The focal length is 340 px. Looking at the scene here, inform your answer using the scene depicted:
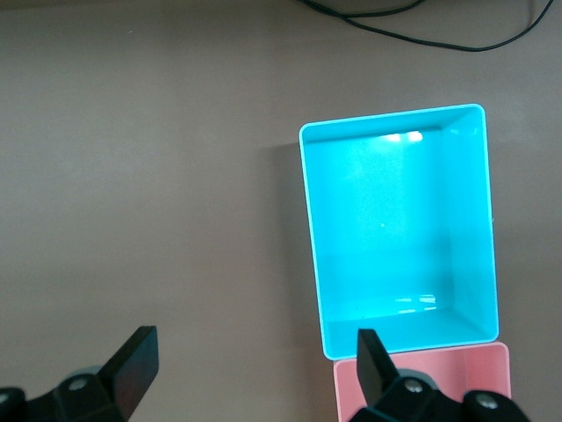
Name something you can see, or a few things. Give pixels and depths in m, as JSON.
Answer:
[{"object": "pink-red bin", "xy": [452, 371], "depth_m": 0.558}, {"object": "blue bin", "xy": [390, 119], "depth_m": 0.426}]

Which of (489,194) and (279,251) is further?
(279,251)

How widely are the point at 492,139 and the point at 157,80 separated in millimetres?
537

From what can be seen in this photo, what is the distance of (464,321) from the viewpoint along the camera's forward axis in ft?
1.58

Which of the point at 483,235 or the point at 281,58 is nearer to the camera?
the point at 483,235

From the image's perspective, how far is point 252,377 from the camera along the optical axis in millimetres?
570

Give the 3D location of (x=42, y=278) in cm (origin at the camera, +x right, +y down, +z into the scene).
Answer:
(-39.9, 10.9, 55.8)

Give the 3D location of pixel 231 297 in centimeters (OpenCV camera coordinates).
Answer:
(-8.5, 14.0, 55.9)

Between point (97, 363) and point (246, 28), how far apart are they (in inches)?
23.61

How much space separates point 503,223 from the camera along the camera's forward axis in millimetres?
545

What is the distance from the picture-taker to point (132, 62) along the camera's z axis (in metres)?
0.53

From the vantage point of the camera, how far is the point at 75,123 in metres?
0.54

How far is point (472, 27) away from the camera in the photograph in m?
0.52

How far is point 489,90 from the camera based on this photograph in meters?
0.53

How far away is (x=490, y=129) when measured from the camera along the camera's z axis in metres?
0.53

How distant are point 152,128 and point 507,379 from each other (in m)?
0.65

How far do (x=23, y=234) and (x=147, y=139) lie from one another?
0.852 feet
